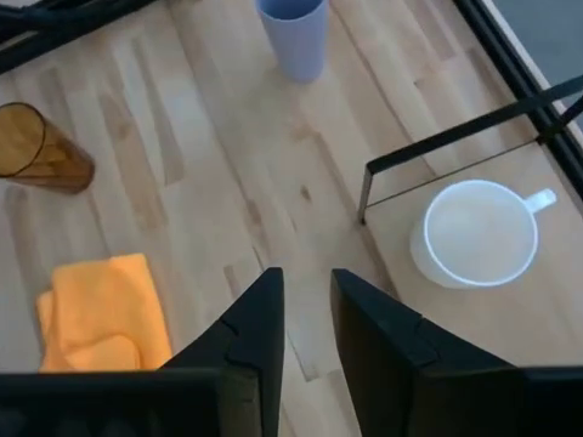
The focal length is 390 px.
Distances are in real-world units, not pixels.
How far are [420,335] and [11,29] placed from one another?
28.76 inches

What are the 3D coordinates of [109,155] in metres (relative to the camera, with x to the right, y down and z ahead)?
(-0.246, -0.085, 0.527)

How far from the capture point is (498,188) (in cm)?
32.6

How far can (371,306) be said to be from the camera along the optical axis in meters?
0.083

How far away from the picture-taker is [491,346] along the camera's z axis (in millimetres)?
382

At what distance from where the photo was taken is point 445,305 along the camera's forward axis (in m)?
0.395

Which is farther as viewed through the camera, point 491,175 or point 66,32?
point 66,32

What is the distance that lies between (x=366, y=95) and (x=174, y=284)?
336 mm

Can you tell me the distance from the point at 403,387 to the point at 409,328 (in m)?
0.012

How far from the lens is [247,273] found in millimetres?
471

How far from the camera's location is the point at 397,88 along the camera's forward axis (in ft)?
1.647

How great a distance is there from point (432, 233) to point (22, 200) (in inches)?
20.74

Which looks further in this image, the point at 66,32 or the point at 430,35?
the point at 66,32

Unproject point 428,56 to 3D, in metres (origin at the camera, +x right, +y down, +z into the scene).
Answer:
(0.173, -0.206, 0.506)

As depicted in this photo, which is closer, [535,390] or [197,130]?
[535,390]

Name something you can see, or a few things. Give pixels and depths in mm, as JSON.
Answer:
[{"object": "cloth", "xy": [106, 312], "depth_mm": 462}, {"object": "tumbler", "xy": [293, 34], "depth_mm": 410}, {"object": "amber-brown cup", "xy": [26, 148], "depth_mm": 463}, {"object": "divider", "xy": [470, 128], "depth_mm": 292}, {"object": "white mug", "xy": [480, 233], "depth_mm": 372}]

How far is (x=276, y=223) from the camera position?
0.481m

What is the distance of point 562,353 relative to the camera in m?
0.375
